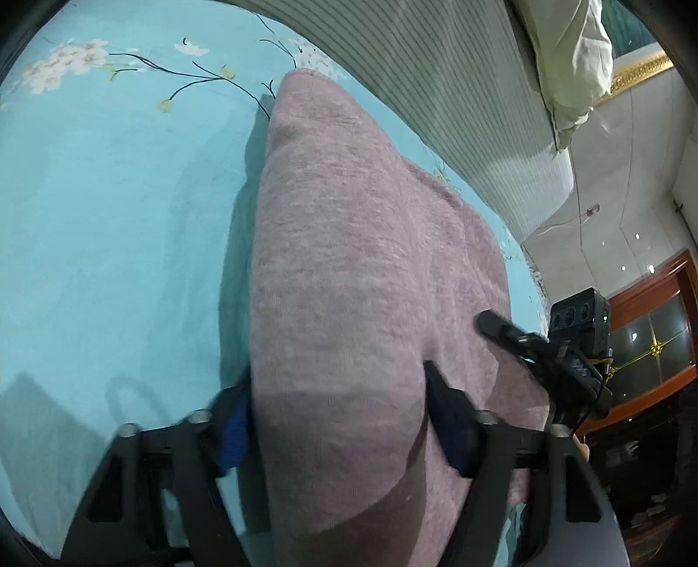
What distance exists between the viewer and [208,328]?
9.7 centimetres

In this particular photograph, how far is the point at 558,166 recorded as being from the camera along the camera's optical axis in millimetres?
472

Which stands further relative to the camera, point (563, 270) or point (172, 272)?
point (563, 270)

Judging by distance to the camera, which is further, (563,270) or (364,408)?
(563,270)

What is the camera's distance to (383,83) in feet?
0.868

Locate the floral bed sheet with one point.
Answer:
(109, 217)

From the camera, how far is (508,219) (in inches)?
23.55

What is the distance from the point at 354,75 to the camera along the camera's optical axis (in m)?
0.250

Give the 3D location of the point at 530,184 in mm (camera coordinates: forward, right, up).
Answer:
(507, 462, 265)

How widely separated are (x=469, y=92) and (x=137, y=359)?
46.3 cm

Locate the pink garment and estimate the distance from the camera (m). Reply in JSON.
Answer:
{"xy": [349, 284], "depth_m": 0.091}

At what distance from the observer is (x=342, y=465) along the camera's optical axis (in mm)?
72

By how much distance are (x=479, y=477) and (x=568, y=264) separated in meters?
1.922

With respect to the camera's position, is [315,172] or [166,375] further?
[315,172]

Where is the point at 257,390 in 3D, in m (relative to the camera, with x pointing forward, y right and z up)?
(0.086, -0.030, -0.034)

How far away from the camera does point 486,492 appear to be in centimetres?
4.4

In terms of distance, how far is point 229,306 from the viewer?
106 mm

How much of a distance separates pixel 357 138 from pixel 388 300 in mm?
90

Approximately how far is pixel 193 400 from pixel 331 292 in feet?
0.214
